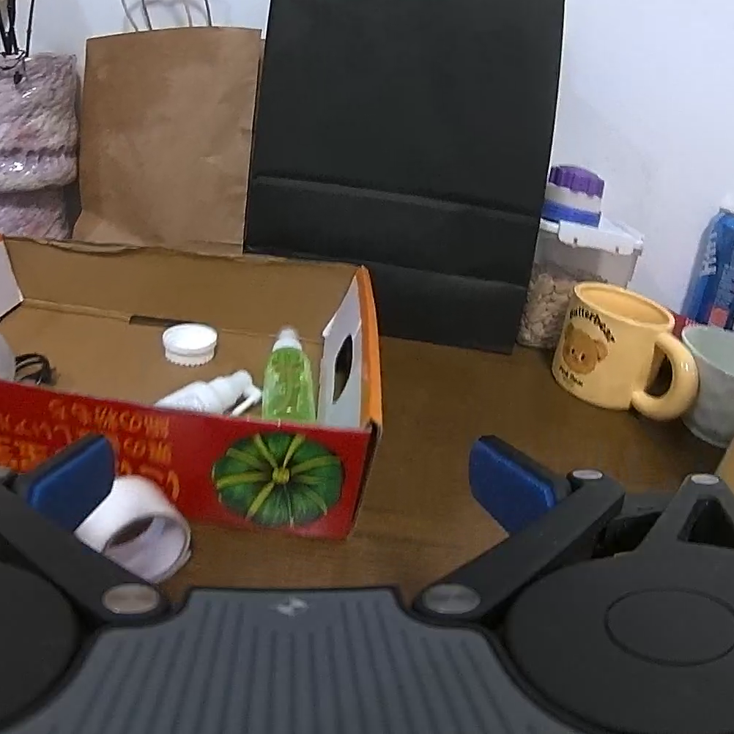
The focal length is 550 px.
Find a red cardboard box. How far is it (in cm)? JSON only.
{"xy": [94, 308], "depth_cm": 45.5}
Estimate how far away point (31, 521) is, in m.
0.068
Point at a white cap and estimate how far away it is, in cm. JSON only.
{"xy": [188, 345], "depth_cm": 38.9}
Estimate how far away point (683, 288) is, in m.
0.519
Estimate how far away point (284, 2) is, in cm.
40.5
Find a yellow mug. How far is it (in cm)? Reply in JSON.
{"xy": [615, 335], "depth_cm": 36.0}
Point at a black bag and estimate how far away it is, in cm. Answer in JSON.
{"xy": [408, 97], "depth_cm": 41.1}
